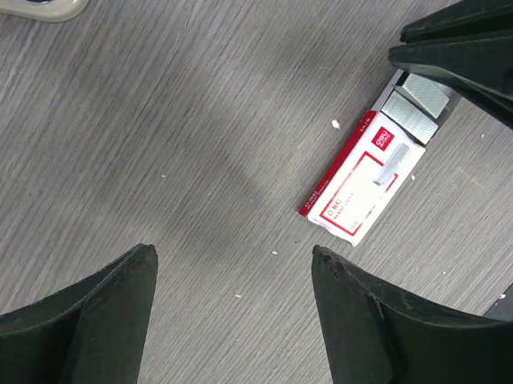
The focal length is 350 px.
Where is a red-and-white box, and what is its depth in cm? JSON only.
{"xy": [380, 156], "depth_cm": 18.9}
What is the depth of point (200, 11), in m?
0.161
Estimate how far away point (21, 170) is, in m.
0.168
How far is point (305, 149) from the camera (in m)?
0.192
